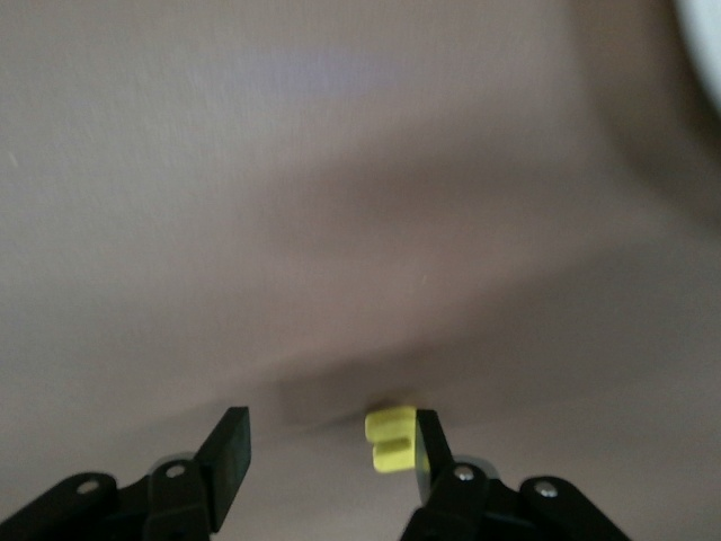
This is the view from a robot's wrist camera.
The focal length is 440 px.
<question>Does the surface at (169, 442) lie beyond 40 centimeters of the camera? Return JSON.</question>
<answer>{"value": false}</answer>
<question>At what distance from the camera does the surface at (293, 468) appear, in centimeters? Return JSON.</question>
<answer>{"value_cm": 18.2}</answer>
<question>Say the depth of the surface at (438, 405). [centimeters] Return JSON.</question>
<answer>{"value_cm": 17.2}</answer>
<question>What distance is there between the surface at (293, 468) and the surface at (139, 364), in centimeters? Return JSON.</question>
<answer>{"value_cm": 7.5}</answer>
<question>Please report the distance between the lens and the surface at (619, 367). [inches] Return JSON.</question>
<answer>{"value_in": 6.6}</answer>
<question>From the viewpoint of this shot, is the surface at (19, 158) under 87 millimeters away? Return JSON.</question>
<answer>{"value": false}</answer>
